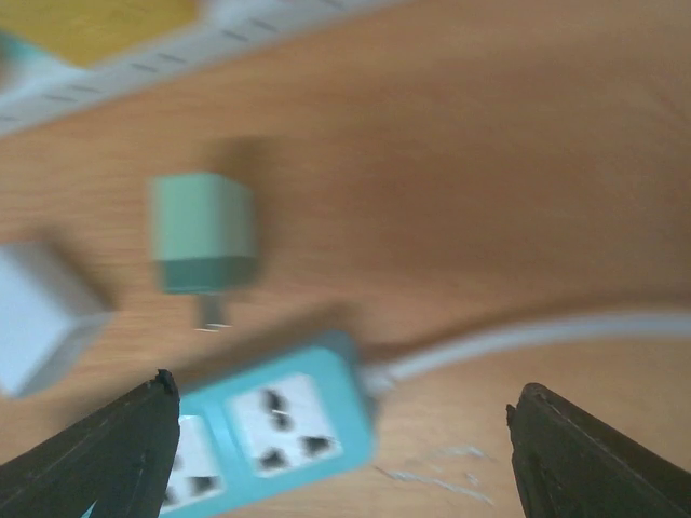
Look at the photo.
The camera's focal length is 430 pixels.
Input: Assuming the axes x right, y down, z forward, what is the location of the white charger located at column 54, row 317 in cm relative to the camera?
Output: (-12.0, 2.6, 17.5)
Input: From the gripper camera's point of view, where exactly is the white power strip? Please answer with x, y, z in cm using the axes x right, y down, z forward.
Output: (-12.6, -7.1, 17.8)
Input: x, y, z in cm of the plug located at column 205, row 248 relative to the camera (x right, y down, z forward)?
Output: (-4.9, -0.3, 15.2)
